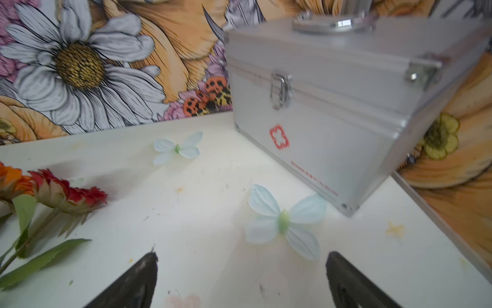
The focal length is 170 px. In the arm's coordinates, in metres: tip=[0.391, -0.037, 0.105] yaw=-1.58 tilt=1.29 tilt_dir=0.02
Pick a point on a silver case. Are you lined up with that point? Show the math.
Silver case: at (333, 101)
Spot straight below the gripper: (254, 302)
Error right in the image ≈ 0.087 m
Error up in the image ≈ 0.118 m
Image right, in the arm's axes = (cos(yaw), sin(yaw)) = (cos(-1.58), sin(-1.58)) = (-0.009, -1.000)
Image up, in the arm's axes = (-sin(yaw), cos(yaw)) = (1.000, -0.009)
Move = error right × image right + error up × image up = 0.087 × (-0.009, -1.000) + 0.118 × (1.000, -0.009) = (0.117, -0.088) m
New position = tip + move = (0.391, -0.037) + (0.117, -0.088) = (0.508, -0.125) m
Distance to move = √(0.117² + (-0.088)²) = 0.146 m
Lined up (within 0.02 m)? 0.146 ≥ 0.02, so no
